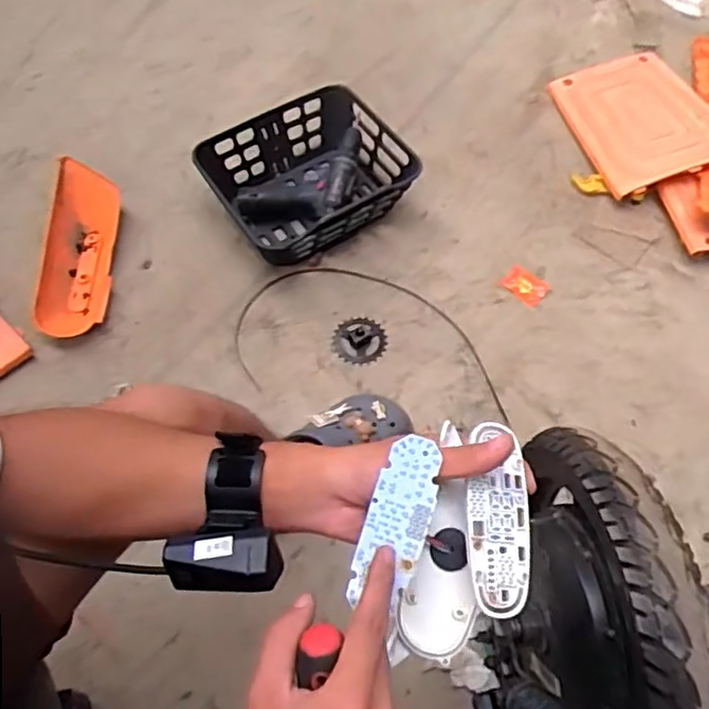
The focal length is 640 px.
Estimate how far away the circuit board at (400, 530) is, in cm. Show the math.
Endpoints: (409, 434), (353, 608)
Actual size ≈ 11.0 cm
Size in the image = √((409 - 353)² + (608 - 434)²) = 183 px
Distance = focal length · actual size / size in the image = 640 · 11.0 / 183 = 38.5 cm
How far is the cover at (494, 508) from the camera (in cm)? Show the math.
Endpoints: (499, 423), (498, 619)
Actual size ≈ 12.2 cm
Size in the image = √((499 - 498)² + (619 - 423)²) = 196 px
Distance = focal length · actual size / size in the image = 640 · 12.2 / 196 = 39.8 cm
